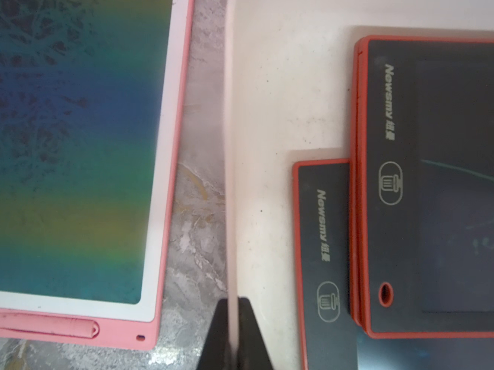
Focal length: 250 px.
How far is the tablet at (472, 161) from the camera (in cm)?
12.5
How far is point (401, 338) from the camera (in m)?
0.14
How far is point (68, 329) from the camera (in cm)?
14.1
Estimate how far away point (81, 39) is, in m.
0.14
